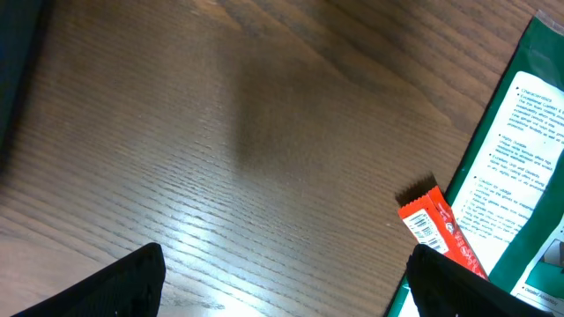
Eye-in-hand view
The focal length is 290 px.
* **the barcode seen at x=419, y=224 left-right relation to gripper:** right
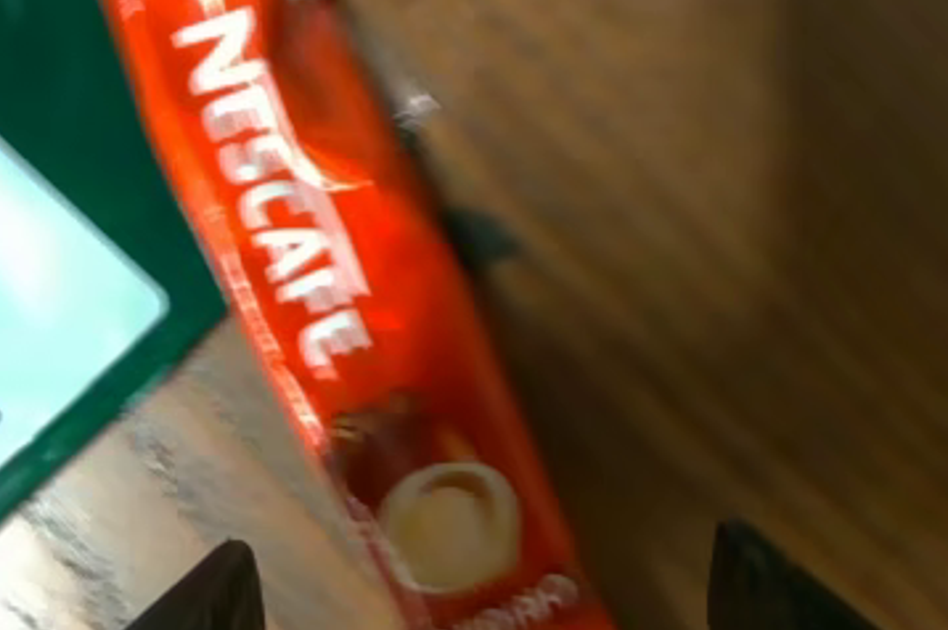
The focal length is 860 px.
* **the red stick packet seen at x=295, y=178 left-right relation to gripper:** left
